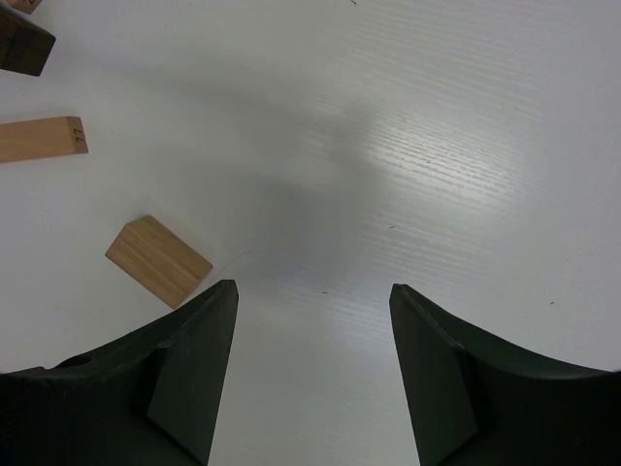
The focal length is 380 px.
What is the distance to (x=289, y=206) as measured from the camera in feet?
0.85

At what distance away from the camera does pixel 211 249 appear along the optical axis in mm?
273

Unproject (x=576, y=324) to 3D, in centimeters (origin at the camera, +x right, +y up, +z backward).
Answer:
(18.2, -6.1, -26.5)

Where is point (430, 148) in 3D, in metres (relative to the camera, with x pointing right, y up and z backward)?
(0.072, 0.057, -0.244)

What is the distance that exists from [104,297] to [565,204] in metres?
0.33

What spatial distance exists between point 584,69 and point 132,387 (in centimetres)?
28.0

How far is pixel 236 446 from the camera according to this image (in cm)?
31.4

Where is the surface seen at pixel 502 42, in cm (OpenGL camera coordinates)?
(11.0, 11.7, -22.5)

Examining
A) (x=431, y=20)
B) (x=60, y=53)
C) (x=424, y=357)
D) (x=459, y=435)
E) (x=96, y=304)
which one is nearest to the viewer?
(x=459, y=435)

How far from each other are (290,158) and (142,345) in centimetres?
18.5

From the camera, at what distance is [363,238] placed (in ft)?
0.86

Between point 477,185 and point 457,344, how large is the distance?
0.611 feet

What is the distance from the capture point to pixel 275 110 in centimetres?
24.5

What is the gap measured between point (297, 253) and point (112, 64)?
0.17m

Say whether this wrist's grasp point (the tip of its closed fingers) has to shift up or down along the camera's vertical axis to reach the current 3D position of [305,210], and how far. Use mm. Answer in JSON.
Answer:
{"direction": "up", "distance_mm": 40}

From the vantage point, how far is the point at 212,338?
0.381ft

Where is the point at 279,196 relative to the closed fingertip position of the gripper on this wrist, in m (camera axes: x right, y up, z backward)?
(-0.023, 0.049, -0.110)

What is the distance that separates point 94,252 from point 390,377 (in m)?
0.24

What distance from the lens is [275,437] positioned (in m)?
0.31

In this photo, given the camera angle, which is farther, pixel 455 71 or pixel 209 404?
pixel 455 71

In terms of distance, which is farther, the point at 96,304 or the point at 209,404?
the point at 96,304

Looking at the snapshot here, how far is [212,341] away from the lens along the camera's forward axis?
0.381ft

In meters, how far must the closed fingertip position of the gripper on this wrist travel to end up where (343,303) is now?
0.13

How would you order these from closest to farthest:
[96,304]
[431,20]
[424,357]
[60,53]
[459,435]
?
[459,435], [424,357], [431,20], [60,53], [96,304]

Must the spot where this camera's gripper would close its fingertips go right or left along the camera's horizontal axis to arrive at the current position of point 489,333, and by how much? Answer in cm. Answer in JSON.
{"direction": "right", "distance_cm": 4.5}

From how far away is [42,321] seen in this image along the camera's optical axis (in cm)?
29.9
